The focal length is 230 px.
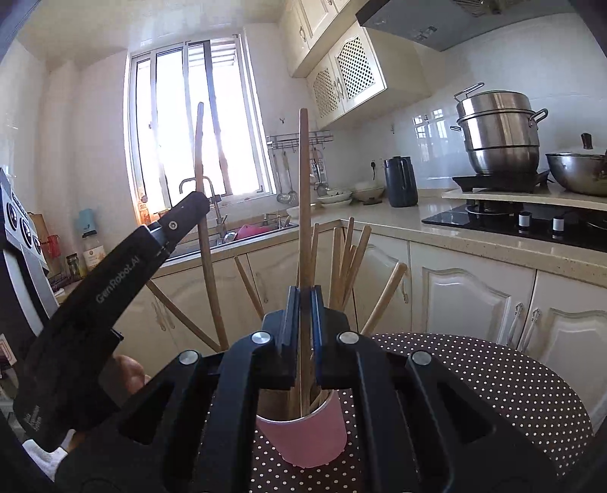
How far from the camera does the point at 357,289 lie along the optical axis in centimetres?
106.0

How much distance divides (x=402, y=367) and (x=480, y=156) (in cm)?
71.8

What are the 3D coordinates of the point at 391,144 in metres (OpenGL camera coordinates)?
(0.573, 0.579, -1.368)

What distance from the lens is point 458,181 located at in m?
0.571

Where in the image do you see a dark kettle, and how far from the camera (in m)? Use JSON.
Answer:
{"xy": [400, 182], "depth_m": 0.971}

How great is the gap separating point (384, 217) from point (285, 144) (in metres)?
0.925

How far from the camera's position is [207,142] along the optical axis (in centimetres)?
141.2

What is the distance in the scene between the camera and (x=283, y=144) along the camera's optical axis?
1.477 metres

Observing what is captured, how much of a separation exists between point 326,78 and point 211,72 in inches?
33.48

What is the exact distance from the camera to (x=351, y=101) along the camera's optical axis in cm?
111.2

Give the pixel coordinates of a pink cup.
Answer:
[304,436]

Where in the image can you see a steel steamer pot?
[501, 133]

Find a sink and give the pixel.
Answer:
[187,248]

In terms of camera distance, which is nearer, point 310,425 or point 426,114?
point 310,425

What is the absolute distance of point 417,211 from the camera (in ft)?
2.776

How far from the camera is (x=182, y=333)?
827 millimetres

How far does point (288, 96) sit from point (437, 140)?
104.2 centimetres

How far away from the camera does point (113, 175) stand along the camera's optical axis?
1088mm

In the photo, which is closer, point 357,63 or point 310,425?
point 310,425

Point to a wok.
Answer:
[581,171]

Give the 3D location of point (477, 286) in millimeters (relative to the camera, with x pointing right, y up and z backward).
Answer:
(422, -130, -439)

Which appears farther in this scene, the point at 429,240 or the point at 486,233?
the point at 429,240

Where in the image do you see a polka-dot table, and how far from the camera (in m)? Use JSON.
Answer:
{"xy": [474, 379], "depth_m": 0.195}
